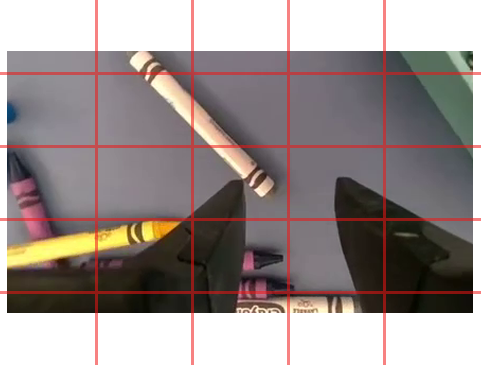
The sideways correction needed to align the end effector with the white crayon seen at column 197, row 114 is 0.035 meters left.
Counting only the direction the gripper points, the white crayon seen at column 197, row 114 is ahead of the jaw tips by 0.041 meters.
